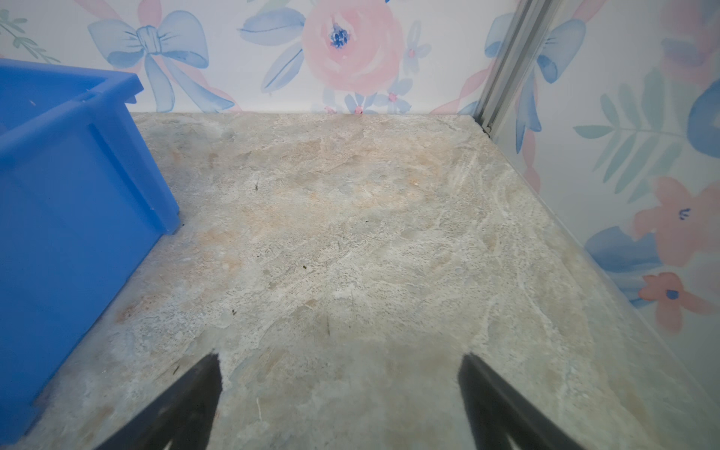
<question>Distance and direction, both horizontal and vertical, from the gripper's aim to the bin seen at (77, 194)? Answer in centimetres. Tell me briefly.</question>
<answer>I'd say 15.8 cm to the left and 3.4 cm up.</answer>
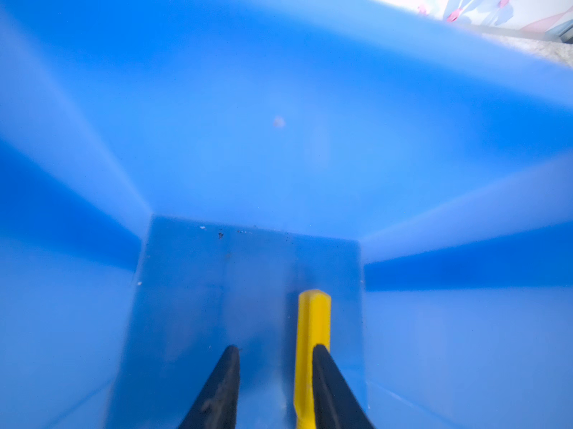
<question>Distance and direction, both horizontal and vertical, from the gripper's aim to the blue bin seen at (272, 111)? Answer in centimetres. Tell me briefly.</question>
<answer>I'd say 0.0 cm to the left and 8.3 cm up.</answer>
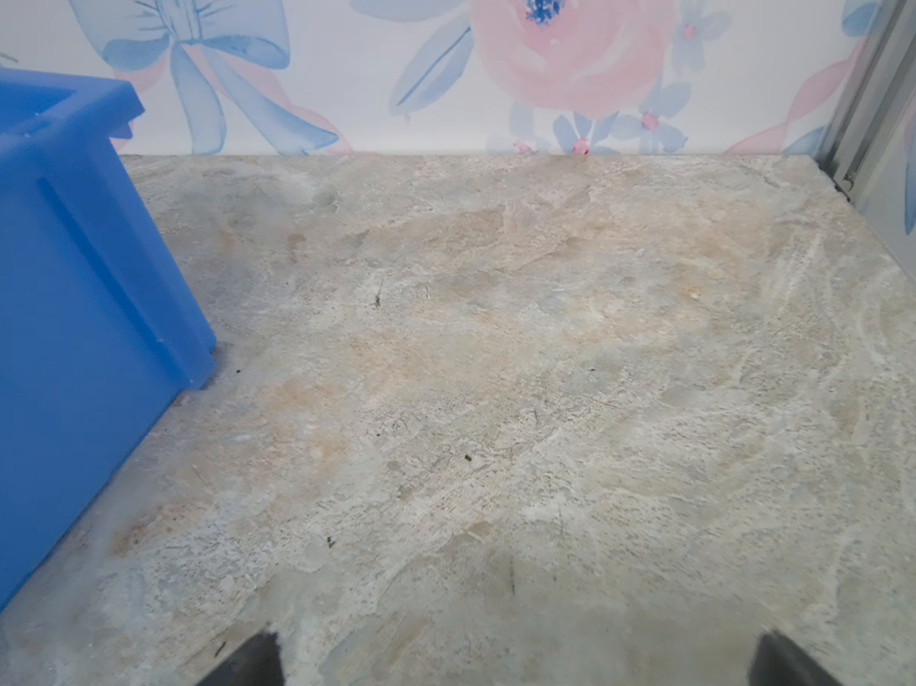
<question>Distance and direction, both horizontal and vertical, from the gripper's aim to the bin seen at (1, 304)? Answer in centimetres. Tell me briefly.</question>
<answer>I'd say 15.2 cm to the left and 3.9 cm up.</answer>
